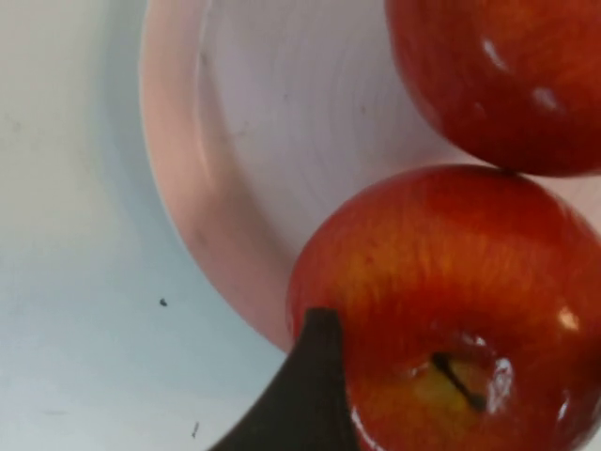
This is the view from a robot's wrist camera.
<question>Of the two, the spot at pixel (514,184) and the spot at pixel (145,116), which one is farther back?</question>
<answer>spot at pixel (145,116)</answer>
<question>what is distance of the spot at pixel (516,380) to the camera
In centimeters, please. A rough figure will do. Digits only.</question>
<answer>11</answer>
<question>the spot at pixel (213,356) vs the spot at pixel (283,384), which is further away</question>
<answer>spot at pixel (213,356)</answer>
